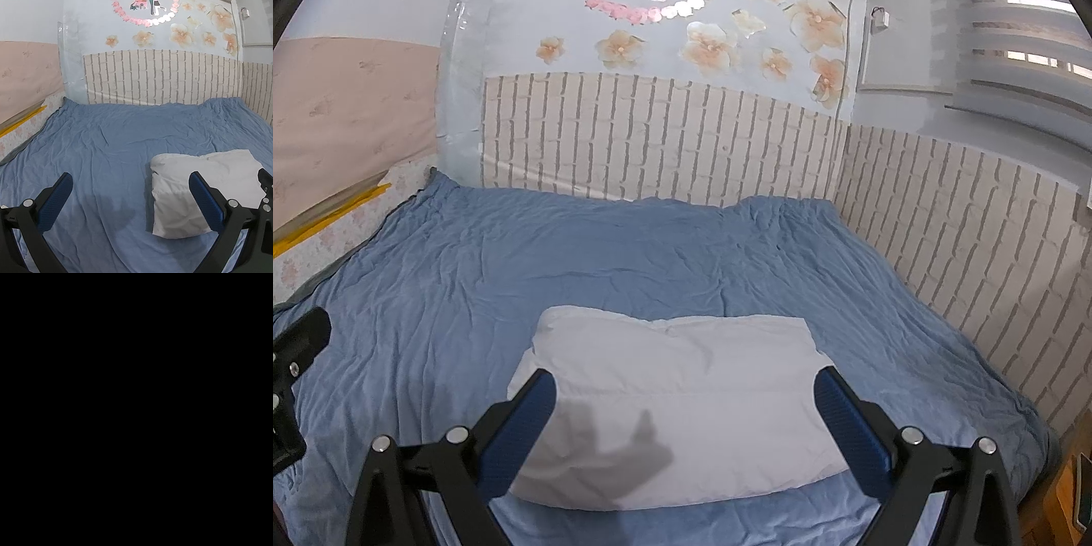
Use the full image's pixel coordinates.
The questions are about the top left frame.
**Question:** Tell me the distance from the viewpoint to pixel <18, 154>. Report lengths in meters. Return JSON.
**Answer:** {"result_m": 0.662}

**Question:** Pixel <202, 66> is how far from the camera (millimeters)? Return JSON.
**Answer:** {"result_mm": 1197}

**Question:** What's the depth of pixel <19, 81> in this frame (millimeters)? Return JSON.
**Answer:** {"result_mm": 686}

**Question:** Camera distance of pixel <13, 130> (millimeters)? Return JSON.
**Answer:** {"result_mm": 687}

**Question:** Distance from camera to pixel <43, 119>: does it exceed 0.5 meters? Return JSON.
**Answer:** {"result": true}

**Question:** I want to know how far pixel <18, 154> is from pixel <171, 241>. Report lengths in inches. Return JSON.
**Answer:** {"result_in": 36.9}

